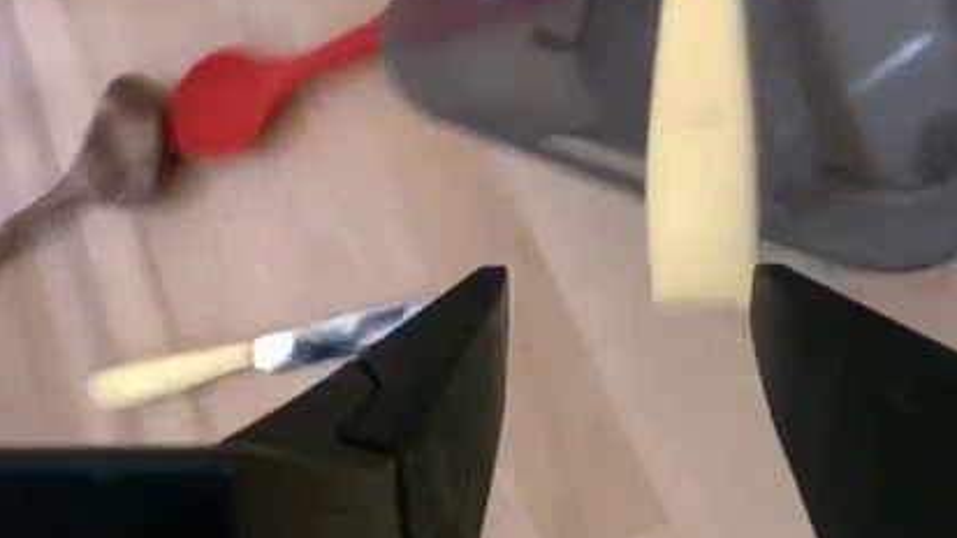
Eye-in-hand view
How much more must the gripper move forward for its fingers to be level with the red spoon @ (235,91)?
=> 20.2 cm
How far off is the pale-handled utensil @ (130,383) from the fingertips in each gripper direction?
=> Left 20.4 cm / down 15.5 cm / forward 18.6 cm
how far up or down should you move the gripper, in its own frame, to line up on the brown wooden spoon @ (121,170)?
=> Down 6.3 cm
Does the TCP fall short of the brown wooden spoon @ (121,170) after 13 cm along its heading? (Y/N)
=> Y
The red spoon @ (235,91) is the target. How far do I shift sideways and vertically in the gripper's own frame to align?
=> Left 14.3 cm / down 2.3 cm
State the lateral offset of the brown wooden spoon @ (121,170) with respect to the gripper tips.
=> Left 20.6 cm
